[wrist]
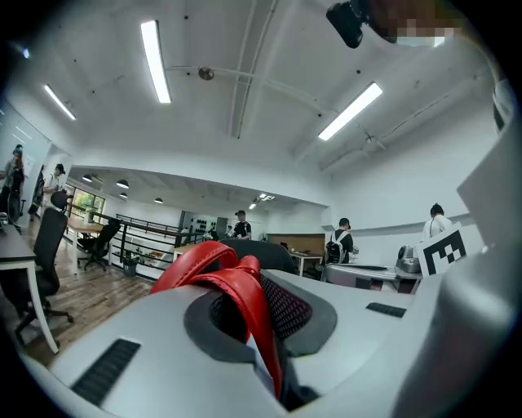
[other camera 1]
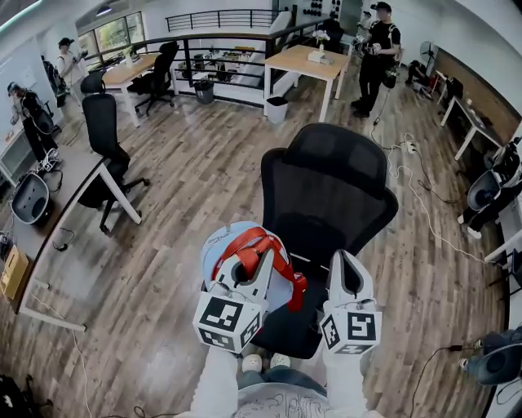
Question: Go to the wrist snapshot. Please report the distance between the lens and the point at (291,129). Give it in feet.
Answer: Around 8.1 ft

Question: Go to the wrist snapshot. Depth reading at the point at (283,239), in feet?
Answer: Around 17.9 ft

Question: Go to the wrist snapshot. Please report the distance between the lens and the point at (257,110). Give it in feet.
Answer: Around 6.9 ft

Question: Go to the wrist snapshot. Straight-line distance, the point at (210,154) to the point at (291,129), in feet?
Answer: Around 6.3 ft

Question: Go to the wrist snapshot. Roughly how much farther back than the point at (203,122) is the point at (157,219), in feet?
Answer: Around 6.4 ft

